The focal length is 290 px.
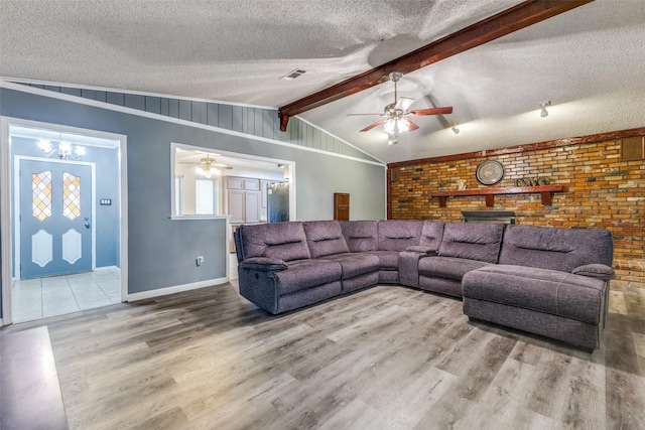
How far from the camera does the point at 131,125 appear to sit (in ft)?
12.0

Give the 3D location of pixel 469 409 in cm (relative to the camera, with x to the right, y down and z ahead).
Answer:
(85, 112, 167)

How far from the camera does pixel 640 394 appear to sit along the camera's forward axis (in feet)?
5.85

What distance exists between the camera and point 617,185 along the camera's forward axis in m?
4.49

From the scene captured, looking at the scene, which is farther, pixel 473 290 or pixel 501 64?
pixel 501 64

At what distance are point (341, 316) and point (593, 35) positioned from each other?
144 inches

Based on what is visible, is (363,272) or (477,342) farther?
(363,272)

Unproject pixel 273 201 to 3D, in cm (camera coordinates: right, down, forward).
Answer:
(-124, -33, 732)

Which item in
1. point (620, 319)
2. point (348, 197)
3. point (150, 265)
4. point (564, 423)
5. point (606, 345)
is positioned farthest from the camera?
point (348, 197)

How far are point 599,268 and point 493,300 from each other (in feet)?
3.22

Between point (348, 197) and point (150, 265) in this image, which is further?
point (348, 197)

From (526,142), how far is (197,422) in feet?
20.5

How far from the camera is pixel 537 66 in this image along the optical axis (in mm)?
3312

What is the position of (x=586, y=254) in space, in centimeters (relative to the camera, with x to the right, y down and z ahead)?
(273, 41, 300)

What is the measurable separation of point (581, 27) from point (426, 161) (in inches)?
161

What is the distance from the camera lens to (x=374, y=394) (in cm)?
180

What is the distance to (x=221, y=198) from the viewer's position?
784cm

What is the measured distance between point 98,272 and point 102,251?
1.44 feet

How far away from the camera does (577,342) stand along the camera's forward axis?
2.33 meters

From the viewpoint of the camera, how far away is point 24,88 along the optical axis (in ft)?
9.68

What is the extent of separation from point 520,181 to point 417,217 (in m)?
2.19

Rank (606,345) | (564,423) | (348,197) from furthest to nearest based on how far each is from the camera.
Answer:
(348,197) → (606,345) → (564,423)

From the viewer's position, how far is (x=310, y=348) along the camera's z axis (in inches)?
93.3
